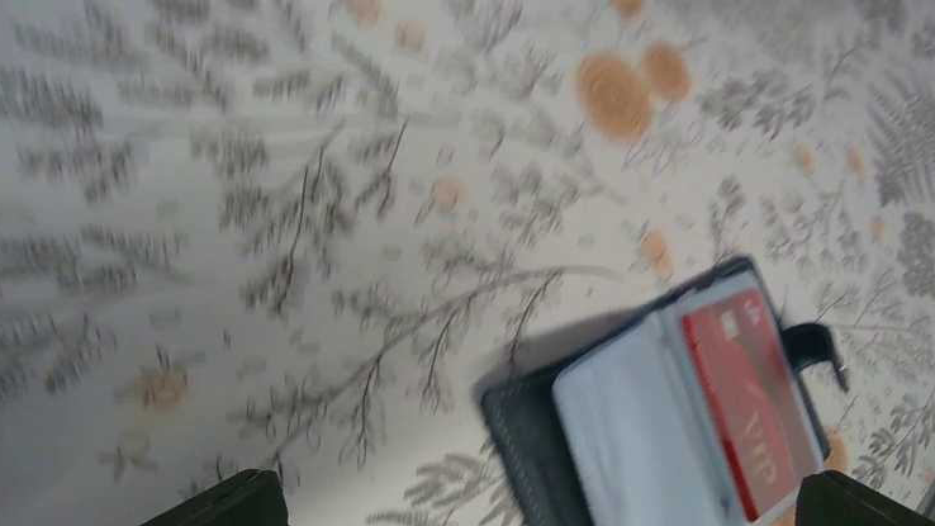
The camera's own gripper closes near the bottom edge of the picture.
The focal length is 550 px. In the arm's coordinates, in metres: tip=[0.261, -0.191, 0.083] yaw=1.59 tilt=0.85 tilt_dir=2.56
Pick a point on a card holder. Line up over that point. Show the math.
Card holder: at (626, 482)
Going straight down, the gripper lands at: (402, 476)
Offset right in the image ≈ 0.070 m
Offset up in the image ≈ -0.003 m
Image right, in the arm's axes = (cos(yaw), sin(yaw)) = (cos(1.59), sin(1.59)) = (-0.019, 1.000)
Image up, in the arm's axes = (-sin(yaw), cos(yaw)) = (-1.000, -0.019)
Move = offset right × image right + offset up × image up = 0.070 × (-0.019, 1.000) + (-0.003) × (-1.000, -0.019) = (0.002, 0.070) m
Goal = tip + move = (0.261, -0.191) + (0.002, 0.070) = (0.263, -0.121) m
Distance to move = √(0.002² + 0.070²) = 0.070 m
Lined up to begin with (within 0.02 m)? 0.070 ≥ 0.02, so no
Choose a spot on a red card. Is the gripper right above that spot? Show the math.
Red card: at (751, 396)
Going straight down, the gripper lands at: (402, 476)
Offset right in the image ≈ 0.145 m
Offset up in the image ≈ 0.026 m
Image right, in the arm's axes = (cos(yaw), sin(yaw)) = (cos(1.59), sin(1.59)) = (-0.019, 1.000)
Image up, in the arm's axes = (-sin(yaw), cos(yaw)) = (-1.000, -0.019)
Move = offset right × image right + offset up × image up = 0.145 × (-0.019, 1.000) + 0.026 × (-1.000, -0.019) = (-0.029, 0.145) m
Goal = tip + move = (0.261, -0.191) + (-0.029, 0.145) = (0.232, -0.046) m
Distance to move = √((-0.029)² + 0.145²) = 0.148 m
Lined up (within 0.02 m)? 0.148 ≥ 0.02, so no
